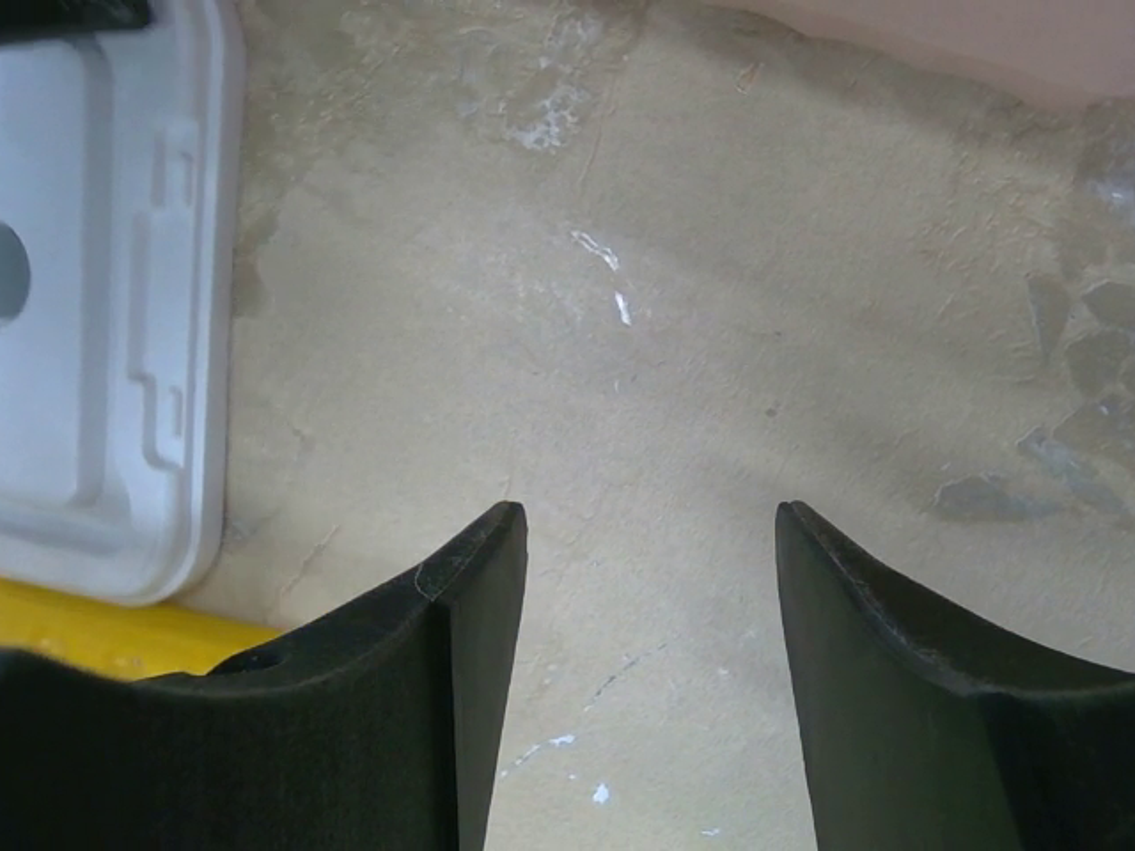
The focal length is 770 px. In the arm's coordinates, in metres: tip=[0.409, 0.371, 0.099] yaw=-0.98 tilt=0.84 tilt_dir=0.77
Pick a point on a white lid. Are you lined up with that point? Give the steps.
White lid: at (66, 137)
Going straight down, the gripper lands at: (705, 469)
Offset right in the picture ≈ -0.207 m
Offset up in the picture ≈ 0.105 m
Picture right, in the arm's axes = (cos(yaw), sin(yaw)) = (cos(-0.98), sin(-0.98)) = (0.557, -0.830)
Picture up, in the arm's axes = (-sin(yaw), cos(yaw)) = (0.830, 0.557)
Move = offset right · picture right + offset up · picture up = -0.207 · (0.557, -0.830) + 0.105 · (0.830, 0.557) = (-0.028, 0.230) m
Target = tip + move = (0.409, 0.371) + (-0.028, 0.230) = (0.381, 0.601) m
Length of the move = √((-0.028)² + 0.230²) = 0.232 m
Lined up (within 0.02 m)? 0.232 ≥ 0.02, so no
